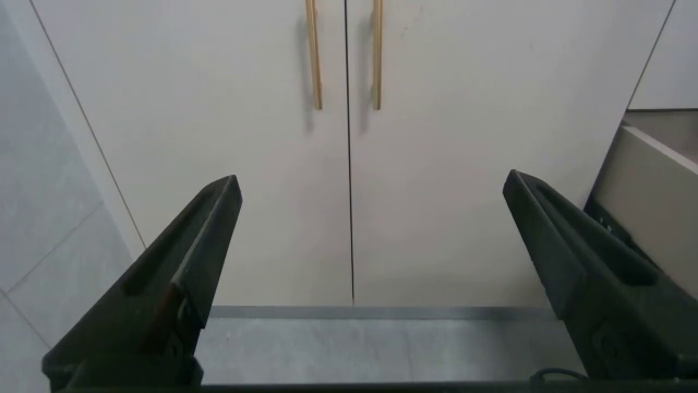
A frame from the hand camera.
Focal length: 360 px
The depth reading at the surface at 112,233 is 67 cm.
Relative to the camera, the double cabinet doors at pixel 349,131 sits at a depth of 55 cm.
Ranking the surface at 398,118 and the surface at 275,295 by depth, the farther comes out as the surface at 275,295.
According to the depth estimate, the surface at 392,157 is 58 cm from the camera.
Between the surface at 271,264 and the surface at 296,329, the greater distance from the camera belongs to the surface at 296,329.
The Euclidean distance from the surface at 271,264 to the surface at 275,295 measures 10 cm.
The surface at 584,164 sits 58 cm from the camera.
